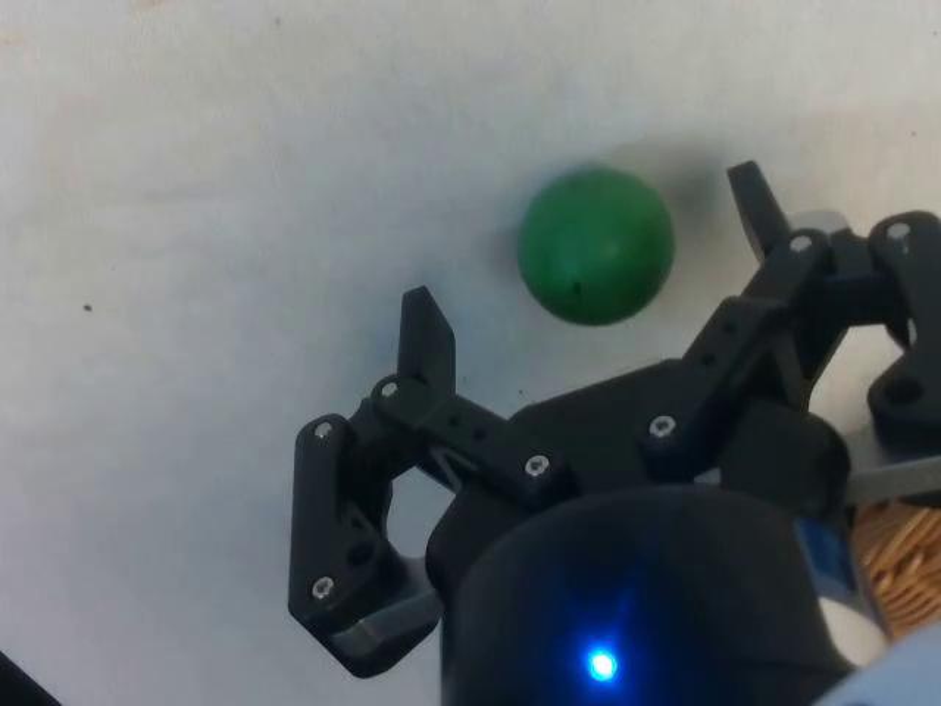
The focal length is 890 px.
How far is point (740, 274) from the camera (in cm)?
27.5
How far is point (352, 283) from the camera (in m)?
0.29
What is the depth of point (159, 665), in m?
0.45
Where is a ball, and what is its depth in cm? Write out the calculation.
Pixel: (596, 244)
Edge pixels: (595, 166), (595, 325)
Apparent size = 325 − 166 = 159 px
Physical size ≈ 4.3 cm
Distance from the camera = focal length × physical size ÷ apparent size = 890 × 4.3 ÷ 159 = 24.1 cm
